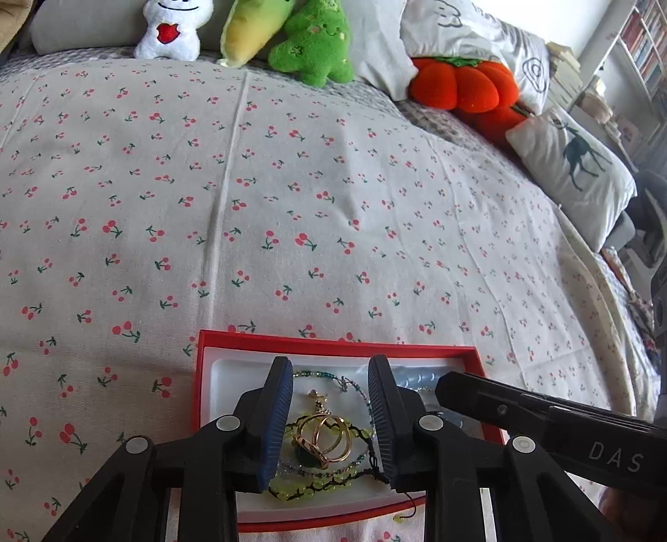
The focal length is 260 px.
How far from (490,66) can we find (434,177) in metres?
0.58

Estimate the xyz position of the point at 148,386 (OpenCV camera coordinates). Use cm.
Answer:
(-10.8, 6.2, 14.8)

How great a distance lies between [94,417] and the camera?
0.392 feet

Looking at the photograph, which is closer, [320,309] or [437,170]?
[320,309]

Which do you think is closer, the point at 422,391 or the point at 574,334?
the point at 422,391

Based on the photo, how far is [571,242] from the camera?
1.544ft

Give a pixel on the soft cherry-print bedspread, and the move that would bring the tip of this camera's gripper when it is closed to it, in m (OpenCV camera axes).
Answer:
(292, 188), offset (-0.041, -0.126, 0.163)

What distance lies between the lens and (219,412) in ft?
0.43

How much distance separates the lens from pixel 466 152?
49.4cm

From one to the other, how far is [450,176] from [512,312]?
0.22 meters

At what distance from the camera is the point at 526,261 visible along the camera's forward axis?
41.4 centimetres

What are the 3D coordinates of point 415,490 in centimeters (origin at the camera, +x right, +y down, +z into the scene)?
(2.2, 5.6, 6.6)

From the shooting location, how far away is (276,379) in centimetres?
9.8

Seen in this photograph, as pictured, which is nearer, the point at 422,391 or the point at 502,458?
the point at 502,458

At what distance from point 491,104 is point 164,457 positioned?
85.7 cm

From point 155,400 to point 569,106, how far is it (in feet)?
4.64

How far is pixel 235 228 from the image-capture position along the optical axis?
23.4 centimetres

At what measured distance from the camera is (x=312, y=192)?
29.9 centimetres

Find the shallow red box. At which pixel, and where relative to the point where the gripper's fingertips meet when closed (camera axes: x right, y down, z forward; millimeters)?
[333,347], offset (0, 1, 32)
